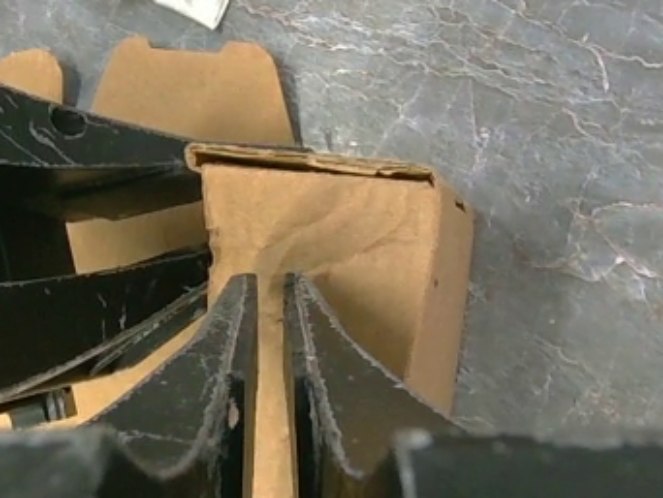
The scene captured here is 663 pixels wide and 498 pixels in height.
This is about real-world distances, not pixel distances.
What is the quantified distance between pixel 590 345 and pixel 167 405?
16.0 cm

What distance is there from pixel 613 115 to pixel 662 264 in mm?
43

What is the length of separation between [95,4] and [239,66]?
0.06 m

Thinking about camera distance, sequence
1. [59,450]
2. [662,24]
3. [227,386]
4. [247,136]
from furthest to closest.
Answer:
1. [247,136]
2. [662,24]
3. [227,386]
4. [59,450]

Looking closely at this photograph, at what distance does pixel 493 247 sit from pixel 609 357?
0.142ft

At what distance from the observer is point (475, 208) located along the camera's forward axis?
0.23 meters

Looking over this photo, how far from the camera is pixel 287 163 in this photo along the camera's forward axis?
15.4 cm

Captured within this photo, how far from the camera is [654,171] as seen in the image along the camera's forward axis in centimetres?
21.5

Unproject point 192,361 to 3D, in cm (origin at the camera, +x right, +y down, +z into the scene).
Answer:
(-1.9, 1.5, 10.2)

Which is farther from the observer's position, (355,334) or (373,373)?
(355,334)

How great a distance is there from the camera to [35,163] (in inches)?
6.23

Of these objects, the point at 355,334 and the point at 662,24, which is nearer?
the point at 355,334

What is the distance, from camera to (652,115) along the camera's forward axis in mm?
215

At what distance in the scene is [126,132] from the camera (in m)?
0.18

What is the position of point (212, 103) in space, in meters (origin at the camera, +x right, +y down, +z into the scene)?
(-0.039, -0.048, 0.244)

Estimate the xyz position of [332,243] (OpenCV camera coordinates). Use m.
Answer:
(0.000, -0.001, 0.147)

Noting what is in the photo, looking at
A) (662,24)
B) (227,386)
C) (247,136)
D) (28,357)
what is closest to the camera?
(227,386)

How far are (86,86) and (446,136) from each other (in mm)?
127

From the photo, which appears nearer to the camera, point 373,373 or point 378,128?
point 373,373

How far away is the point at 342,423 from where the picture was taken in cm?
8.2

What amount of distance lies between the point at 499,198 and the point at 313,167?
3.55 inches

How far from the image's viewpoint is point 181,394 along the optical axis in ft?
0.29

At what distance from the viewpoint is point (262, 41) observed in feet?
0.80
